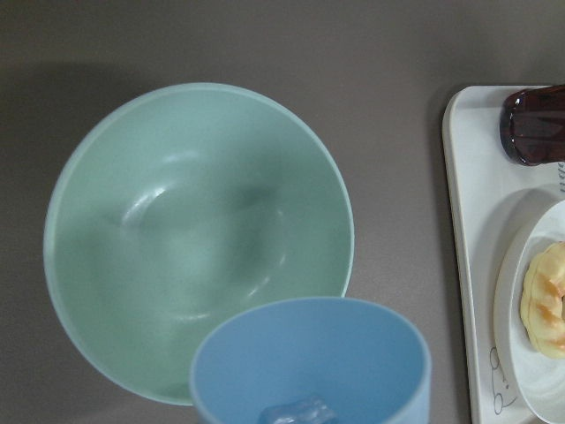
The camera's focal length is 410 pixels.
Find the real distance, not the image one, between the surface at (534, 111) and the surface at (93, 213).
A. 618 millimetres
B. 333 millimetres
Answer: B
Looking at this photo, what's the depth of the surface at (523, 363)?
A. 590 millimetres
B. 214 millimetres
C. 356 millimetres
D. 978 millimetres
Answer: C
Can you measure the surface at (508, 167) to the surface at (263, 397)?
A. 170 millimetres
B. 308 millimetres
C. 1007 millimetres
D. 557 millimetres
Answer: B
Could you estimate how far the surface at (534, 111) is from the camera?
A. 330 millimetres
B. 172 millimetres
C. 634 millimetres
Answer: A
